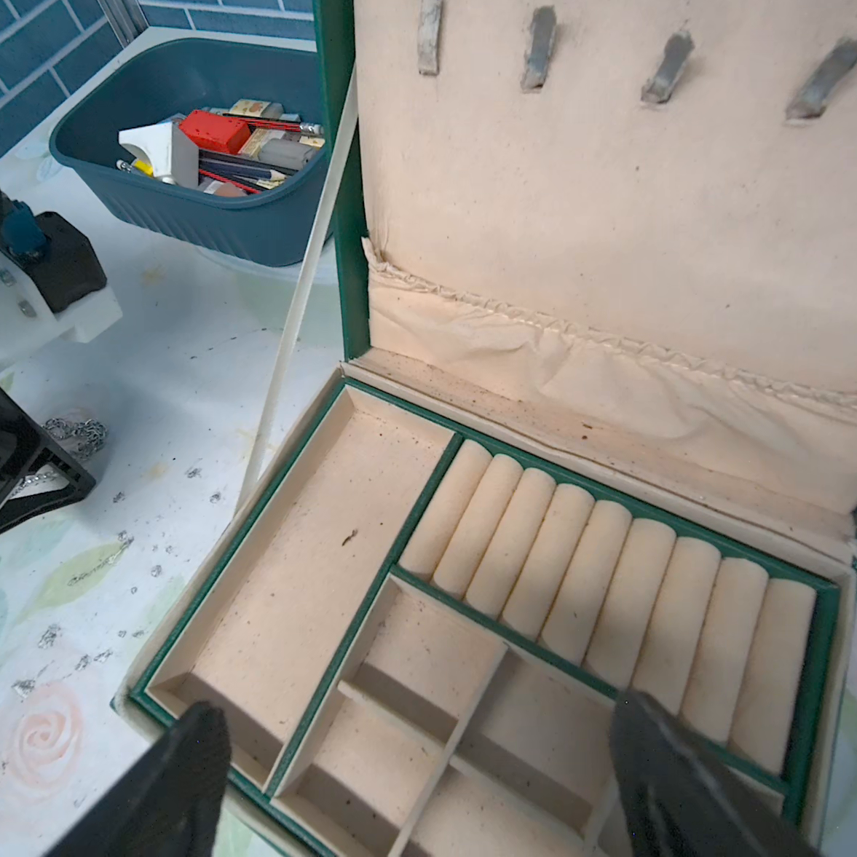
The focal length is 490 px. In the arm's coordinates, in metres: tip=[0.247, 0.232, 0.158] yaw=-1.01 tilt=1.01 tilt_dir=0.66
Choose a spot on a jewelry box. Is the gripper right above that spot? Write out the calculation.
Jewelry box: at (351, 286)
Going straight down, the gripper lands at: (448, 732)
Gap right in the picture ≈ -0.038 m
Gap up in the picture ≈ 0.175 m
Picture right, in the arm's axes = (cos(yaw), sin(yaw)) = (cos(-1.01), sin(-1.01)) = (0.532, -0.847)
Picture up, in the arm's axes = (-sin(yaw), cos(yaw)) = (0.847, 0.532)
Move = gap right · picture right + gap up · picture up = -0.038 · (0.532, -0.847) + 0.175 · (0.847, 0.532) = (0.128, 0.125) m
New position = tip + move = (0.247, 0.232) + (0.128, 0.125) = (0.375, 0.357) m
Length of the move = √(0.128² + 0.125²) = 0.179 m
Lined up (within 0.02 m)? 0.179 ≥ 0.02, so no
